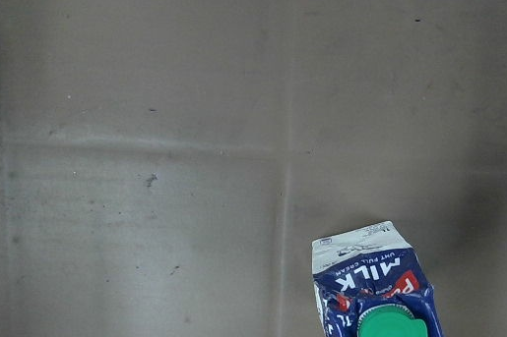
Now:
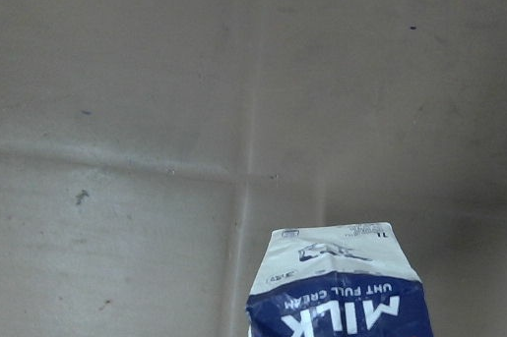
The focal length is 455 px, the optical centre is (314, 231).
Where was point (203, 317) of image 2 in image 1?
[257, 275]
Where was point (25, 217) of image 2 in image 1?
[105, 201]
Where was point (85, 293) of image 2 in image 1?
[158, 261]
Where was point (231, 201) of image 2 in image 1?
[276, 175]
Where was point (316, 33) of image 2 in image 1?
[338, 30]
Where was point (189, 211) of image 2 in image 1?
[241, 186]
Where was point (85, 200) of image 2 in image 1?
[154, 183]
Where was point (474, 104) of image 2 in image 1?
[472, 79]
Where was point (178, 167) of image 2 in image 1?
[230, 149]
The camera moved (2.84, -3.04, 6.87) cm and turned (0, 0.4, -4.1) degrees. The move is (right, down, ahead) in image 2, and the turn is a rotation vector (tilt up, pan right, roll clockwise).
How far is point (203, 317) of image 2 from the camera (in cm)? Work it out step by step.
Match in image 1: (257, 275)
Lens distortion: small
With the camera's turn undone = (257, 275) rotated by (0, -0.4, 4.1) degrees = (251, 271)
Disparity in x = 251 - 203 = 48 px
Pixels from centre = 251 - 314 = -63 px
Depth = (focal length * move right - pixels from centre * move ahead) / disparity = (455 * 2.84 - (-63) * 6.87) / 48 = (1292.2 - (-432.81)) / 48 = 1725.01 / 48 = 35.9 cm
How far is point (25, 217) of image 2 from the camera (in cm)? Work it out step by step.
Match in image 1: (105, 201)
Lens distortion: small
With the camera's turn undone = (105, 201) rotated by (0, -0.4, 4.1) degrees = (104, 186)
Disparity in x = 104 - 25 = 79 px
Pixels from centre = 104 - 314 = -210 px
Depth = (focal length * move right - pixels from centre * move ahead) / disparity = (455 * 2.84 - (-210) * 6.87) / 79 = (1292.2 - (-1442.7)) / 79 = 2734.9 / 79 = 34.6 cm
